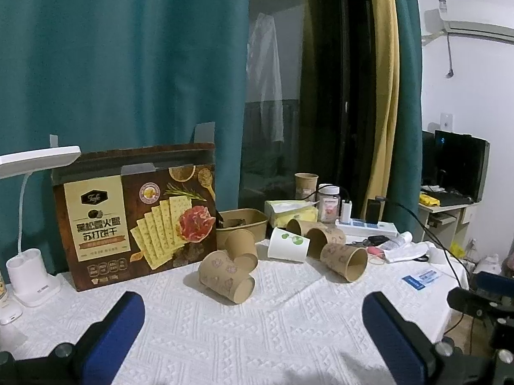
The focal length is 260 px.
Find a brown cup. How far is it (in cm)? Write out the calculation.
Location: (218, 272)
Endpoints: (203, 259), (248, 297)
Size in pixels = √((248 − 203)² + (297 − 259)²) = 59 px
Actual size ≈ 10.6 cm
Distance from the camera = focal length × actual size ÷ size in pixels = 260 × 10.6 ÷ 59 = 46.7 cm
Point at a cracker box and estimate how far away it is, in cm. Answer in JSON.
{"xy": [136, 213], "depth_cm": 47.0}
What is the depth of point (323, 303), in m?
0.450
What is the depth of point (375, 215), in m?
0.734
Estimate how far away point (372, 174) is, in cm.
108.6
